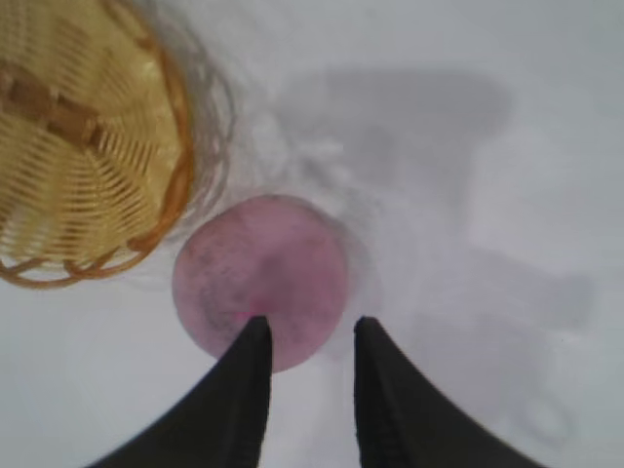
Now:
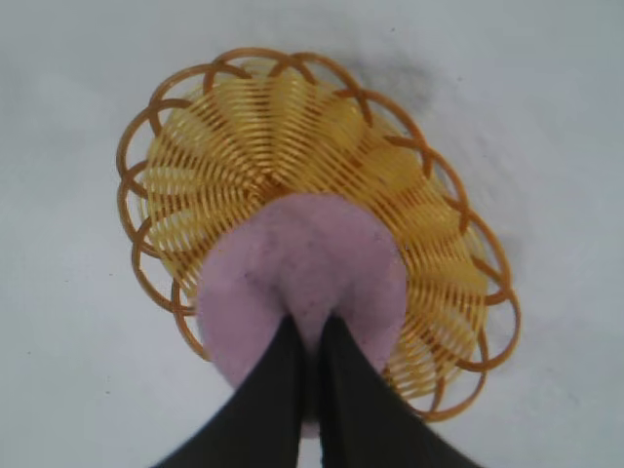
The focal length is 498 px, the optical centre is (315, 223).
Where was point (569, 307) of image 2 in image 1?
[331, 96]
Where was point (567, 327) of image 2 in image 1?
[338, 120]
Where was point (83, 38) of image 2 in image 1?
out of view
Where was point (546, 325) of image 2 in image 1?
[313, 125]
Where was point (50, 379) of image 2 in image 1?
out of view
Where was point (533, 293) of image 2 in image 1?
[285, 92]
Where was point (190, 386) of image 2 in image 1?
out of view
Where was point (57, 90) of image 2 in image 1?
out of view
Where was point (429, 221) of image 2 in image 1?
[91, 16]
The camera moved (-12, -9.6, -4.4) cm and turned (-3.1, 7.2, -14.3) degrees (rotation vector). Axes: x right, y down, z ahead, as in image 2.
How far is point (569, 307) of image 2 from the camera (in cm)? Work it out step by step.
Same point in image 1: (331, 96)
Lens distortion: small
With the camera's turn undone = (331, 96) rotated by (3.1, -7.2, 14.3) degrees = (304, 67)
Parallax in x = 304 - 569 = -265 px
Pixels from centre = 304 - 315 = -11 px
Depth = (focal length * move right - pixels from centre * move ahead) / parallax = (498 * (-12) - (-11) * (-4.4)) / (-265) = (-5976 - 48.4) / (-265) = -6024.4 / (-265) = 22.7 cm
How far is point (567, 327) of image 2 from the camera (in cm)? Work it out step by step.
Same point in image 1: (338, 120)
Lens distortion: small
With the camera's turn undone = (338, 120) rotated by (3.1, -7.2, 14.3) degrees = (304, 93)
Parallax in x = 304 - 567 = -263 px
Pixels from centre = 304 - 315 = -11 px
Depth = (focal length * move right - pixels from centre * move ahead) / parallax = (498 * (-12) - (-11) * (-4.4)) / (-263) = (-5976 - 48.4) / (-263) = -6024.4 / (-263) = 22.9 cm
